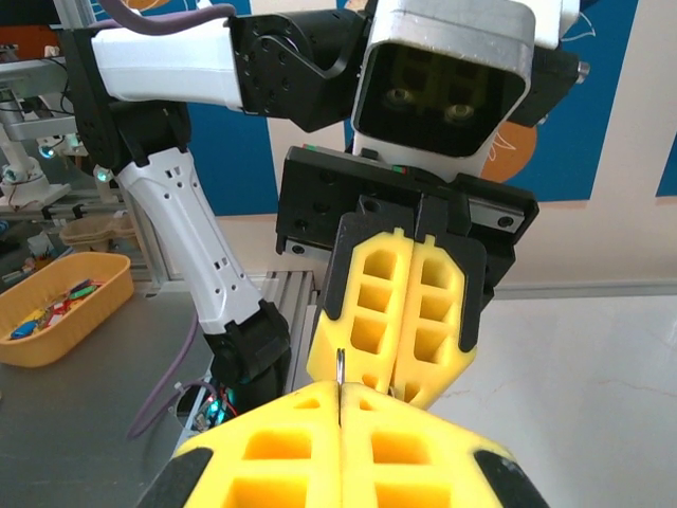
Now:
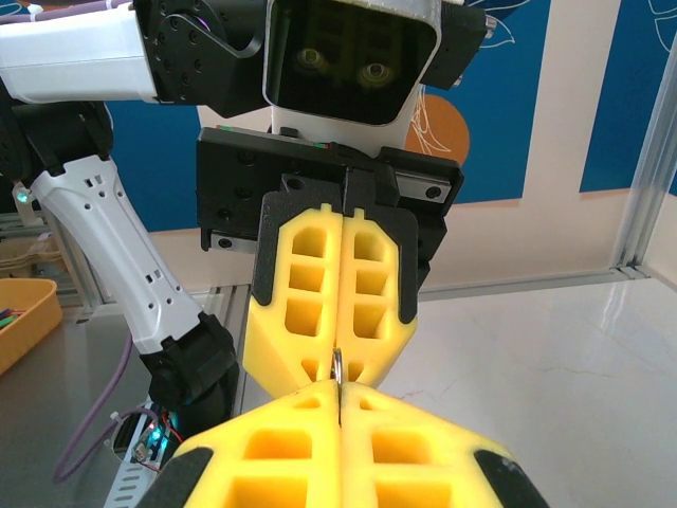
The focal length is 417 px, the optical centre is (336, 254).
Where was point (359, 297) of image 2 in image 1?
[422, 322]
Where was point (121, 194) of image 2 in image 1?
[196, 184]
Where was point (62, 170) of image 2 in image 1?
[147, 162]
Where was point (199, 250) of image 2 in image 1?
[259, 236]
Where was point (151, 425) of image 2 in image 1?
[210, 398]
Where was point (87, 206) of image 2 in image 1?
[166, 196]
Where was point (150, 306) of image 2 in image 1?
[217, 291]
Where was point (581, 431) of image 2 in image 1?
[636, 449]
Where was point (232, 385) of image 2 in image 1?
[284, 368]
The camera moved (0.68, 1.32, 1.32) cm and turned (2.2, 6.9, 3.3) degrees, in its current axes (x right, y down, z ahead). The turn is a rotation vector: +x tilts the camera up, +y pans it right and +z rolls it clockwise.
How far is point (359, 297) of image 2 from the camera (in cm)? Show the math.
Same point in image 1: (422, 322)
Lens distortion: small
With the camera's turn undone = (422, 322) rotated by (-2.2, -6.9, -3.3) degrees = (375, 334)
Parallax in y = 334 − 297 = 37 px
Pixels from centre = 334 − 254 = 80 px
Depth = (focal length × move down − pixels from centre × move ahead) / parallax = (417 × 1.32 − 80 × 1.32) / 37 = (550.44 − 105.6) / 37 = 444.84 / 37 = 12.0 cm
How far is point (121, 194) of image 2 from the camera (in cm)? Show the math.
Same point in image 1: (196, 184)
Lens distortion: small
With the camera's turn undone = (196, 184) rotated by (-2.2, -6.9, -3.3) degrees = (135, 207)
Parallax in x = 135 − 121 = 14 px
Pixels from centre = 135 − 336 = -201 px
Depth = (focal length × move right − pixels from centre × move ahead) / parallax = (417 × 0.68 − (-201) × 1.32) / 14 = (283.56 − (-265.32)) / 14 = 548.88 / 14 = 39.2 cm
